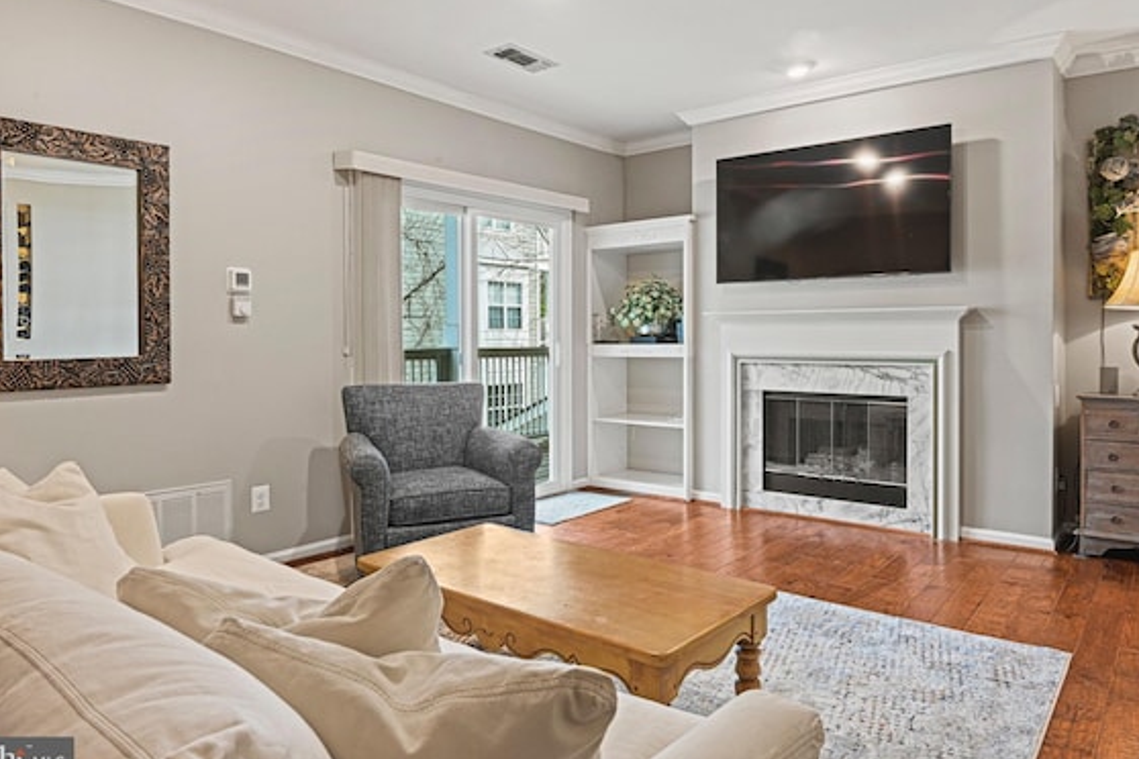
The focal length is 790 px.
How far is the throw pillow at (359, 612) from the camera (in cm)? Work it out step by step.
Edges: (288, 632), (427, 561)
Real span ≈ 19.5 cm
Span in pixels = √((427 - 288)² + (632 - 561)²) = 156 px
Distance from the camera = focal length · real span / span in pixels = 790 · 19.5 / 156 = 98.8 cm
